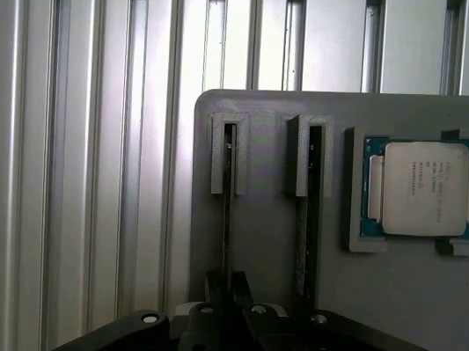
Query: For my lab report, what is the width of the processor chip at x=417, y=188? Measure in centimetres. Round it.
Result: About 4 centimetres.
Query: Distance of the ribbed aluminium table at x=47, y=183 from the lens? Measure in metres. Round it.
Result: About 0.18 metres.
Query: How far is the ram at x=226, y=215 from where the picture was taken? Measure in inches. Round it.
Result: About 6 inches.
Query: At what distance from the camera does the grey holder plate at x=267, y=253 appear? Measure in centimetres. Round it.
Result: About 17 centimetres.
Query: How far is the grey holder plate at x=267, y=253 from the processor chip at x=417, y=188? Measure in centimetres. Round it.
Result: About 7 centimetres.
